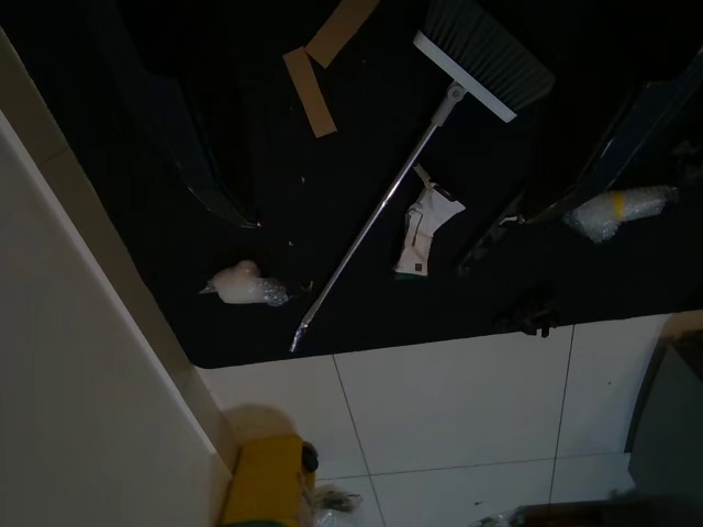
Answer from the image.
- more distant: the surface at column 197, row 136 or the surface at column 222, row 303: The surface at column 222, row 303.
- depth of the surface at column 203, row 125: 7.2 cm.
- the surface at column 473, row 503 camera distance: 114.7 cm.
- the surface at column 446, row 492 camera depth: 112.0 cm.
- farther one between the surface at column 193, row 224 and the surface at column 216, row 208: The surface at column 193, row 224.
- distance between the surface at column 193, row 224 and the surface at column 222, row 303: 16.1 cm.
